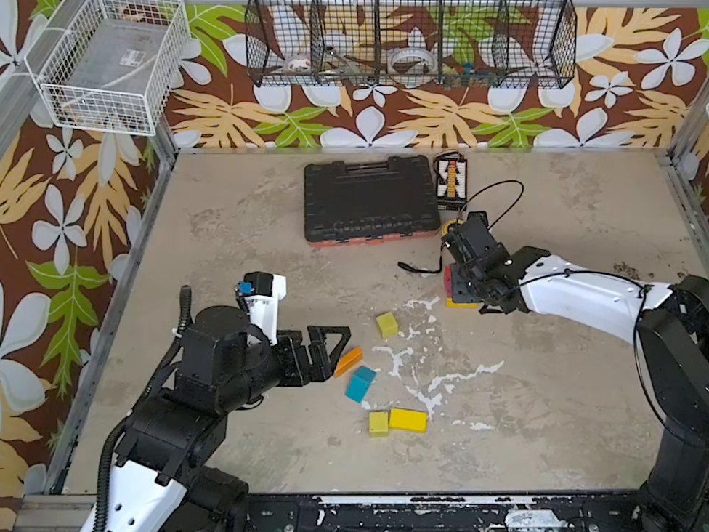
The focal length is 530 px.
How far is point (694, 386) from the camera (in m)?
0.48
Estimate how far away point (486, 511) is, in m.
0.78
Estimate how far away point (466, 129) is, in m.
1.22
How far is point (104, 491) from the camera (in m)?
0.47
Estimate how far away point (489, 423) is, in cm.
85.0
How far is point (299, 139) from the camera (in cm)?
124.7
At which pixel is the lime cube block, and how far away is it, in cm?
(388, 323), 93.2 cm
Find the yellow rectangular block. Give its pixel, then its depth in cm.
(413, 421), 84.4 cm
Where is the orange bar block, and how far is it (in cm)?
(350, 360), 89.1 cm
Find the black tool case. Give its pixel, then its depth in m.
(391, 199), 1.101 m
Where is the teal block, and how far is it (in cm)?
(362, 378), 87.3 cm
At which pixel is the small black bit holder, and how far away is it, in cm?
(450, 168), 117.6 cm
